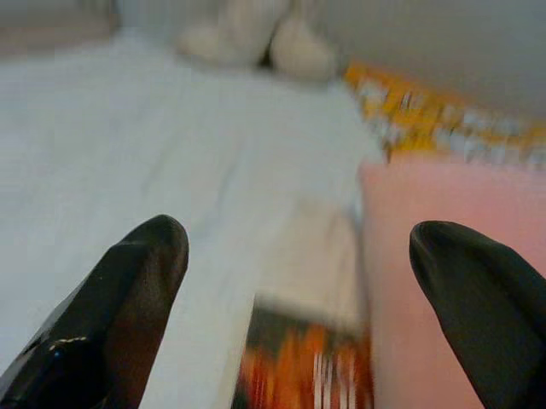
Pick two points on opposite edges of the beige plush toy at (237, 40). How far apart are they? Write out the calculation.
True size ~ 40.7 cm
Opposite edges: (178, 40), (324, 40)
Size in pixels = 324 - 178 = 146 px
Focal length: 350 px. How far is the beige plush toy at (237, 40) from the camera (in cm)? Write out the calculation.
Depth = focal length * true size / size in pixels = 350 * 40.7 / 146 = 97.6 cm
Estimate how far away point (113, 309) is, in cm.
6.0
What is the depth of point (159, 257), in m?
0.080
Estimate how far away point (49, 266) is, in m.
0.298
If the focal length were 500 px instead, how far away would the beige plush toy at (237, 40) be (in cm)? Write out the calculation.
Depth = focal length * true size / size in pixels = 500 * 40.7 / 146 = 139.4 cm
